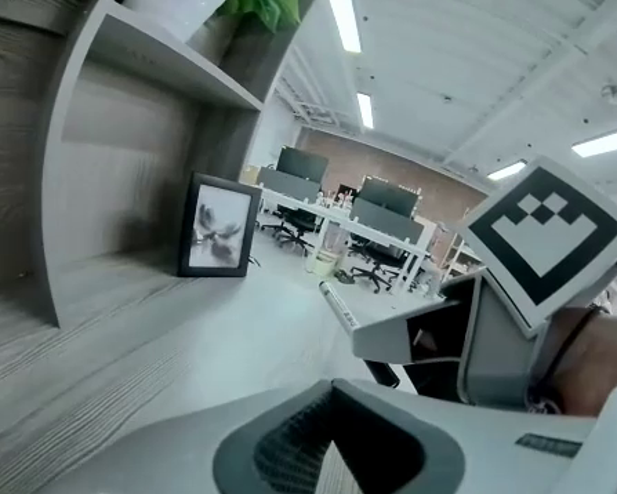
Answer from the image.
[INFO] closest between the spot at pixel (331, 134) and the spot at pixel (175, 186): the spot at pixel (175, 186)
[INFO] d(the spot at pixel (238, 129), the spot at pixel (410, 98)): 3.54 m
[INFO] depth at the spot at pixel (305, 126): 4.60 m
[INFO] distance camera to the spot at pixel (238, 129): 0.31 m
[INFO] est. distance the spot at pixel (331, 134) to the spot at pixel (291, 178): 2.81 m
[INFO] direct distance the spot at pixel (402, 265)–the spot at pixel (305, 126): 3.91 m
